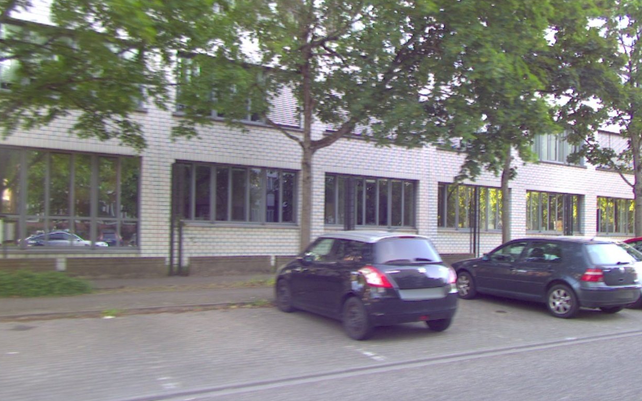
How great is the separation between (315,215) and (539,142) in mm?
13675

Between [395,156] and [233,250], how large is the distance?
7.86m

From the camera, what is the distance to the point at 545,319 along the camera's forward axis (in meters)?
8.71

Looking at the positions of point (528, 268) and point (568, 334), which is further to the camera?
point (528, 268)

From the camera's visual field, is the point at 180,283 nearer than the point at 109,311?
No

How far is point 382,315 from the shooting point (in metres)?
7.00

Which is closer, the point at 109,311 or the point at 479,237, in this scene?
the point at 109,311

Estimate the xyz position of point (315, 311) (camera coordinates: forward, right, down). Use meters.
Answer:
(8.89, -0.09, 1.87)

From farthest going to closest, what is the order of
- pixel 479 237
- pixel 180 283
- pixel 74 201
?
pixel 479 237 → pixel 74 201 → pixel 180 283

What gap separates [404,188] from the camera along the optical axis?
23.4m

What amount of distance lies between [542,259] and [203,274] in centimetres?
822

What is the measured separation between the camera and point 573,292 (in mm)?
9153

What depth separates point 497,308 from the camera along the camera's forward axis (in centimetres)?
999

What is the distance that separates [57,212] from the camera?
1579cm

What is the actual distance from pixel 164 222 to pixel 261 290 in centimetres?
733

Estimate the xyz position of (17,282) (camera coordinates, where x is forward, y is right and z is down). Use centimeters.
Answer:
(977, -569, 148)

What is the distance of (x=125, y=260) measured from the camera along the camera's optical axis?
13436 mm

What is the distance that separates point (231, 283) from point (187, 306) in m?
2.48

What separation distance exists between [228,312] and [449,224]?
52.8 ft

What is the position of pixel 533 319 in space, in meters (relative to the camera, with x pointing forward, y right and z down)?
(8.83, 3.77, 2.01)

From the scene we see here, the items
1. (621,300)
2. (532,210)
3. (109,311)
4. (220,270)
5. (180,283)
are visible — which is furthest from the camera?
(532,210)

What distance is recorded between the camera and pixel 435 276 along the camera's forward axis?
7272 mm

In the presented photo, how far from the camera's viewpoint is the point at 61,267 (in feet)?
41.7
